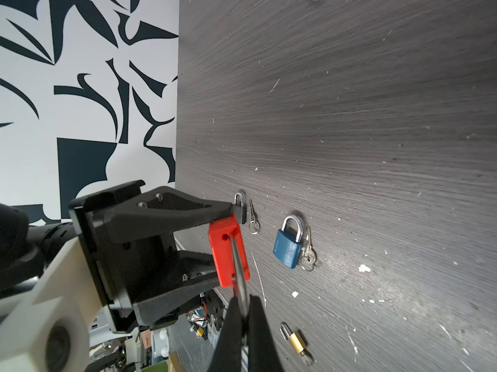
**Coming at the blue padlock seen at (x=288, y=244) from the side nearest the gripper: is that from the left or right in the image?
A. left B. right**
A

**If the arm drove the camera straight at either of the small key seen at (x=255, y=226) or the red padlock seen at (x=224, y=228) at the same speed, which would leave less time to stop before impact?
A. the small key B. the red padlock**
B

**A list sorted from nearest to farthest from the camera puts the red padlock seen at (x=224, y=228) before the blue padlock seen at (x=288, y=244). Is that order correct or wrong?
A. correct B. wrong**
A

